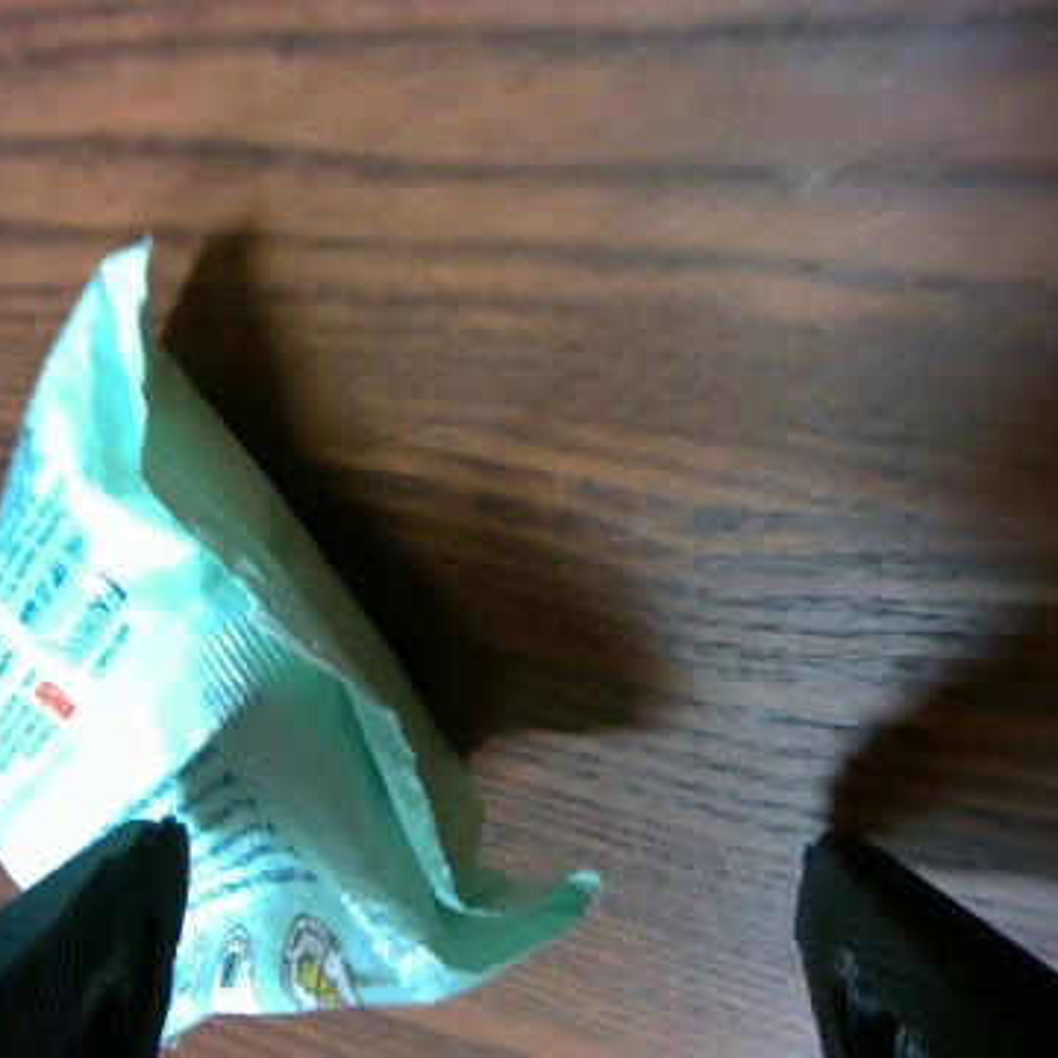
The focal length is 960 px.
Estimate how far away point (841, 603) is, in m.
0.09
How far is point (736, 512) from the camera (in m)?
0.09
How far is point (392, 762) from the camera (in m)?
0.10
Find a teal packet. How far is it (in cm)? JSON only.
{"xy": [174, 686], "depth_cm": 10.1}
